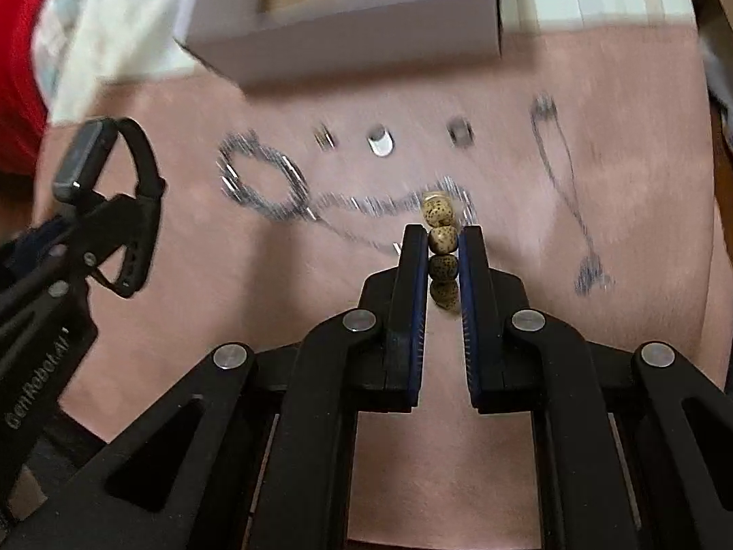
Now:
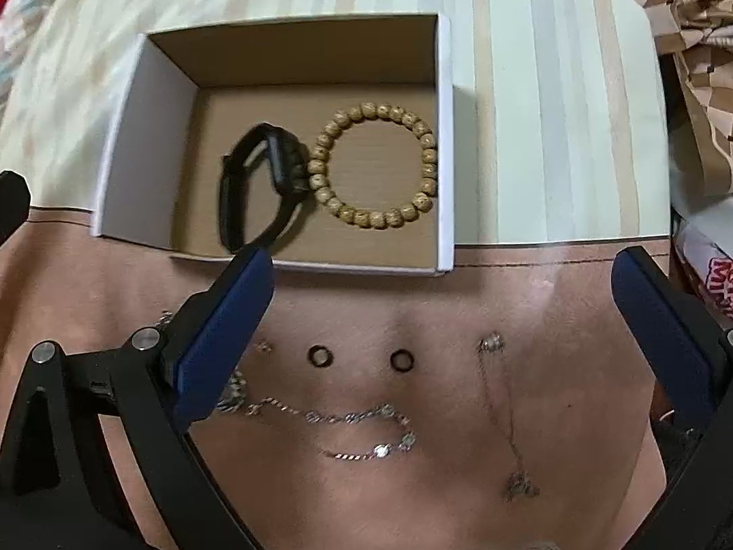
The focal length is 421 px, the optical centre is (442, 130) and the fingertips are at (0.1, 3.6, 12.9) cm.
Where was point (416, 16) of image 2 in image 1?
out of view
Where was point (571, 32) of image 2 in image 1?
out of view
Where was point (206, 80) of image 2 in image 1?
out of view
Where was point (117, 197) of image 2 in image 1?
[197, 13]
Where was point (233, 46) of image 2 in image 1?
out of view
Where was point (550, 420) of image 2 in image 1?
[615, 194]
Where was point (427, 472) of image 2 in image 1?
[494, 258]
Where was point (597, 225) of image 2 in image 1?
[623, 4]
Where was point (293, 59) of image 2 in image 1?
out of view
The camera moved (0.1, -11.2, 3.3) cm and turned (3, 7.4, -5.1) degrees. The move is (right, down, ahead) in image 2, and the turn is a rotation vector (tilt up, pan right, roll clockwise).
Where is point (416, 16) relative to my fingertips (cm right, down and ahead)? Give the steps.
Match in image 1: out of view, so can't triangulate
Estimated depth ≈ 20.0 cm
Right of the camera ≈ -1.2 cm
Down from the camera ≈ -5.6 cm
From the fingertips = (right, down, depth) - fingertips = (-1.2, -5.6, 20.0) - (0.1, 3.6, 12.9) = (-1.3, -9.2, 7.1) cm
Between the fingers? no
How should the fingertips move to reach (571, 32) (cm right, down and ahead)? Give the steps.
Match in image 1: out of view, so can't triangulate
Estimated depth ≈ 27.1 cm
Right of the camera ≈ 8.8 cm
Down from the camera ≈ -6.7 cm
From the fingertips = (right, down, depth) - fingertips = (8.8, -6.7, 27.1) - (0.1, 3.6, 12.9) = (8.7, -10.3, 14.2) cm
Between the fingers? no
